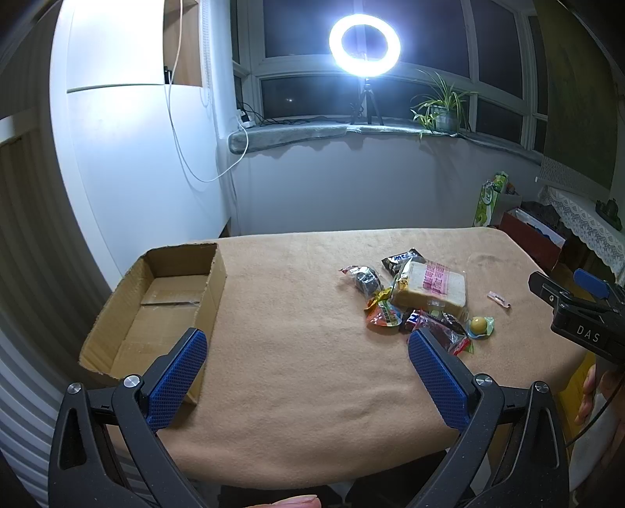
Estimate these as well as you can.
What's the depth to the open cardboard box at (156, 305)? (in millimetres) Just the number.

349

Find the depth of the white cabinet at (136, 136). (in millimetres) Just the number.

336

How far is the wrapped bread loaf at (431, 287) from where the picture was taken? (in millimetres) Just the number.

309

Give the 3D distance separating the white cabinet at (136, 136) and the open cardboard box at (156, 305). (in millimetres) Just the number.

328

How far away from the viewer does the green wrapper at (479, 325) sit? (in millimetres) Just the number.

266

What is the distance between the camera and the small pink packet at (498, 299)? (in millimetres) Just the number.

308

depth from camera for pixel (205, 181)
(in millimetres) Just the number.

694

